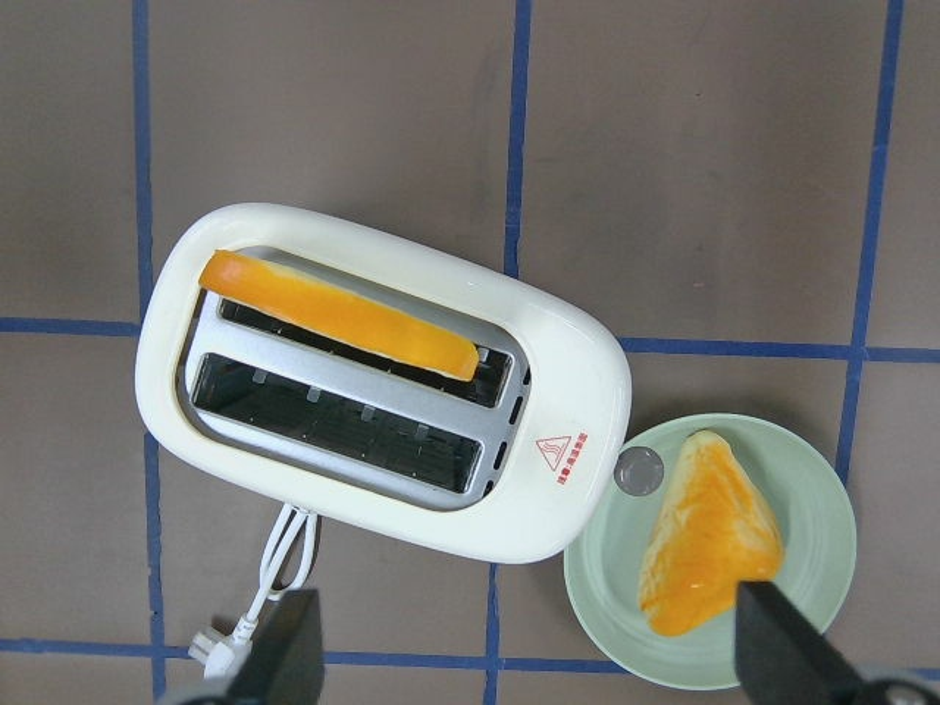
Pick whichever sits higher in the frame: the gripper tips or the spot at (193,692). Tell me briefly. In the frame, the gripper tips appear higher than the spot at (193,692).
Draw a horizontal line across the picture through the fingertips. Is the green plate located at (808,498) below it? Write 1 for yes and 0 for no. 0.
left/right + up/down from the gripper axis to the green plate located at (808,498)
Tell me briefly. You'd move 22.0 centimetres right and 7.2 centimetres down.
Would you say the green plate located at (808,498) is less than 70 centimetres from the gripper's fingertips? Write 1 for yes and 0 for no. 1
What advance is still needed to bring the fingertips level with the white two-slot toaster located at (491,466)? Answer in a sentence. Along the gripper's pointing direction, the white two-slot toaster located at (491,466) lies ahead of the fingertips by 15.0 centimetres.
